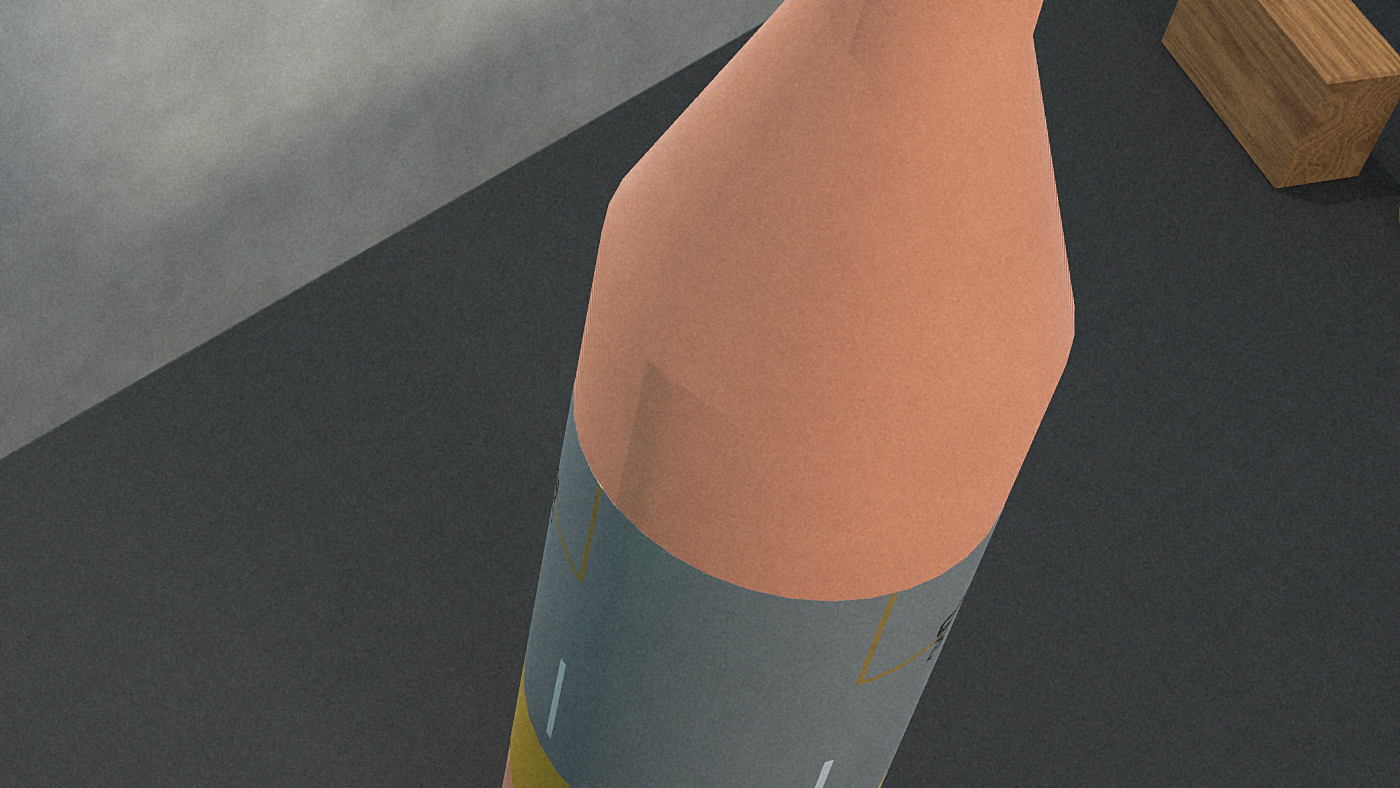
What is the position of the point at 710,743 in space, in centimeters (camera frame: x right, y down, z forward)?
(0.2, 6.1, 35.1)

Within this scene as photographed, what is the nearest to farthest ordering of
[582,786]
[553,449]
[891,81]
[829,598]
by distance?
1. [891,81]
2. [829,598]
3. [582,786]
4. [553,449]

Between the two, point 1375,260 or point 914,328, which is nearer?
point 914,328

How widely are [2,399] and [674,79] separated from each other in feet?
0.998

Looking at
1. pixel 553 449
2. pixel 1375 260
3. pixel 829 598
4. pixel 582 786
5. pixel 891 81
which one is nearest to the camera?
pixel 891 81

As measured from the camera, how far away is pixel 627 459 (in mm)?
316

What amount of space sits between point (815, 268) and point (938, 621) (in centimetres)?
8.6

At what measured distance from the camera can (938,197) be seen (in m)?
0.278

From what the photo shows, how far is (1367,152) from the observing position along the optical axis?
65.5 centimetres

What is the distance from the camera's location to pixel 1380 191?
26.02 inches

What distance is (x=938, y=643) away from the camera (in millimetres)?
355

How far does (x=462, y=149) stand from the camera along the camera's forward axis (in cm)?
90.9

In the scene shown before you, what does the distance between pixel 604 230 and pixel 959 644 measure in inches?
8.96

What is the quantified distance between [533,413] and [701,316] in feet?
0.814

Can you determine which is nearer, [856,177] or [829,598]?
[856,177]

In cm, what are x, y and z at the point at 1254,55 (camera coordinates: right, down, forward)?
(17.8, -10.9, 65.0)

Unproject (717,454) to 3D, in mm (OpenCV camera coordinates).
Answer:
(3, 9, 300)

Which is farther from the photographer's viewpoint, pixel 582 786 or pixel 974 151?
pixel 582 786

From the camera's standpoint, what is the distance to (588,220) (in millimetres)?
589

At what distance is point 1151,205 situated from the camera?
637mm

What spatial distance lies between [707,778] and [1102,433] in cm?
24.2

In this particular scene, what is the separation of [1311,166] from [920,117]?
0.413 meters

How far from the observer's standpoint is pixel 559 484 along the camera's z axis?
1.157ft
